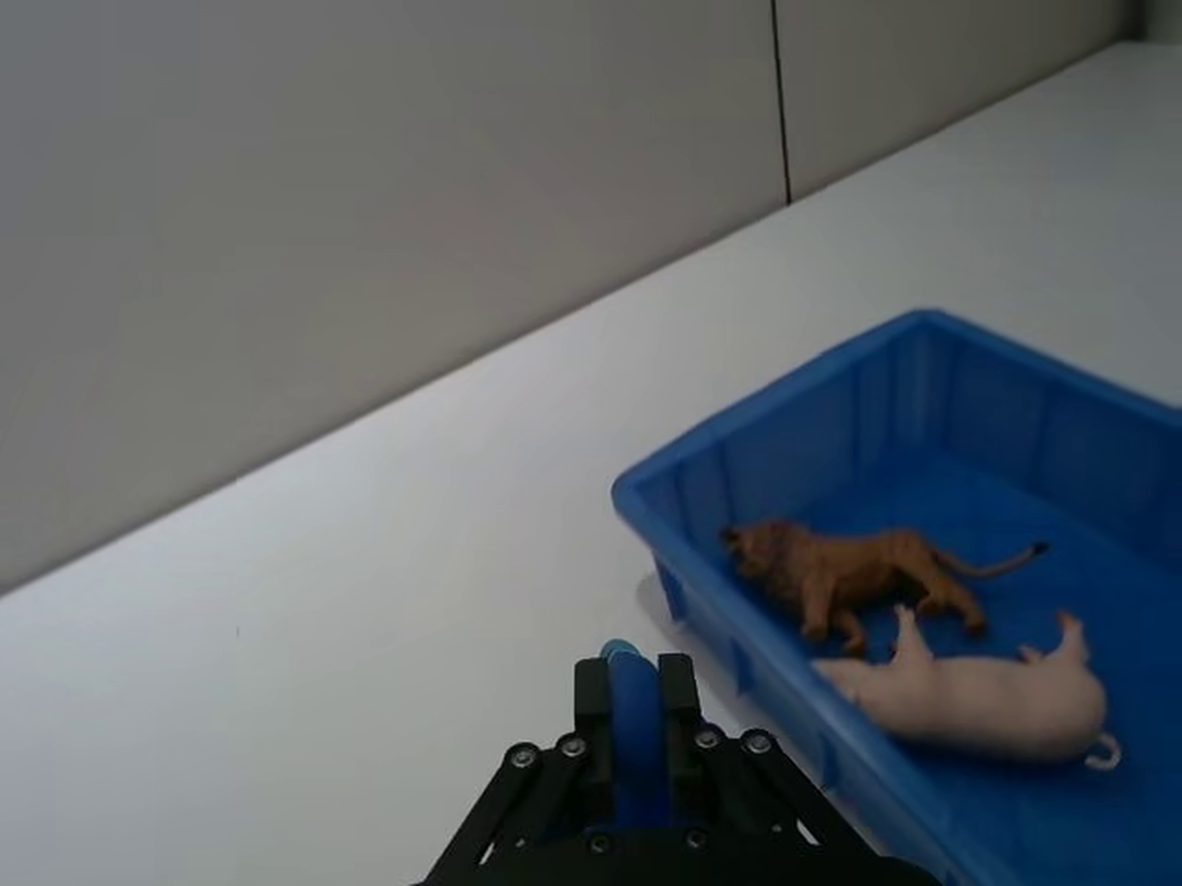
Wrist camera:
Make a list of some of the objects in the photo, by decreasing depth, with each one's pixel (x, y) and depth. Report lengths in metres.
1. blue plastic tray: [985, 443]; 0.323 m
2. brown toy lion: [822, 580]; 0.274 m

